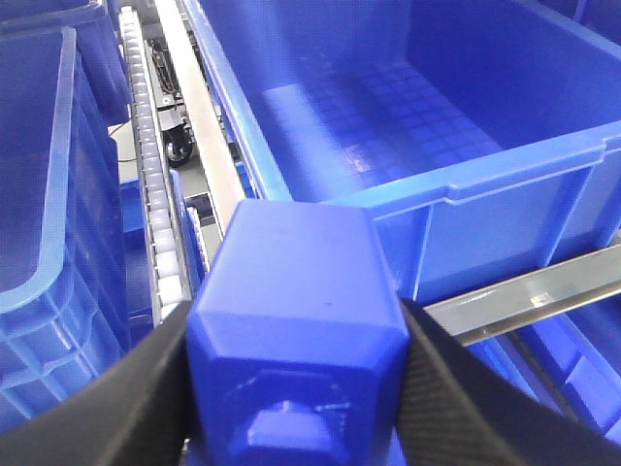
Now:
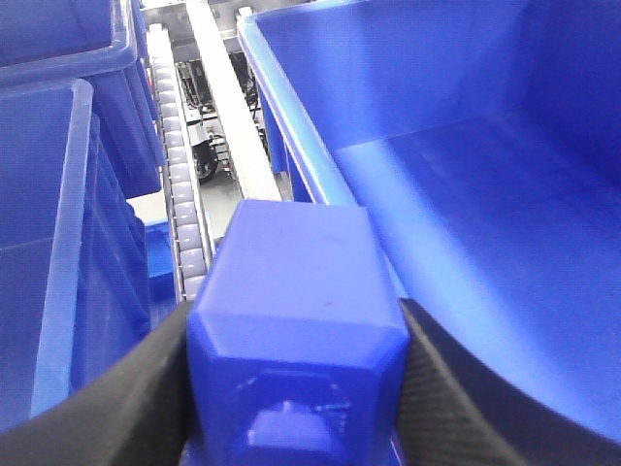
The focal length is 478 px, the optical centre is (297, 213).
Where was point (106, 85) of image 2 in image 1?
[85, 33]
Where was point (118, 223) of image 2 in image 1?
[95, 127]
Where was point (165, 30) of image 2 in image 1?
[135, 11]
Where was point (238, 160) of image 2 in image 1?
[187, 97]
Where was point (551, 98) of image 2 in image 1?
[420, 48]
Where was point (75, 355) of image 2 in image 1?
[69, 155]
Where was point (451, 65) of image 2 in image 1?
[345, 23]
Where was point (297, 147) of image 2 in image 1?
[207, 54]
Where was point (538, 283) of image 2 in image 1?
[390, 164]
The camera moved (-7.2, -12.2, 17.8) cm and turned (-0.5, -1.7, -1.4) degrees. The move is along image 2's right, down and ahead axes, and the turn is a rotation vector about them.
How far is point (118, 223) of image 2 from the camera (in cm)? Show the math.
Same point in image 1: (95, 127)
Lens distortion: small
Without the rotation = (95, 127) rotated by (0.5, 1.7, 1.4) degrees = (113, 119)
Parallax in y = 119 - 223 = -104 px
Pixels from centre = 119 - 213 = -94 px
Depth = (focal length * move down - pixels from centre * move ahead) / parallax = (478 * (-12.2) - (-94) * 17.8) / (-104) = (-5831.6 - (-1673.2)) / (-104) = -4158.4 / (-104) = 40.0 cm
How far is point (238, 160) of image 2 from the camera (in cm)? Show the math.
Same point in image 1: (187, 97)
Lens distortion: small
Without the rotation = (187, 97) rotated by (0.5, 1.7, 1.4) degrees = (205, 91)
Parallax in y = 91 - 160 = -69 px
Pixels from centre = 91 - 213 = -122 px
Depth = (focal length * move down - pixels from centre * move ahead) / parallax = (478 * (-12.2) - (-122) * 17.8) / (-69) = (-5831.6 - (-2171.6)) / (-69) = -3660 / (-69) = 53.0 cm
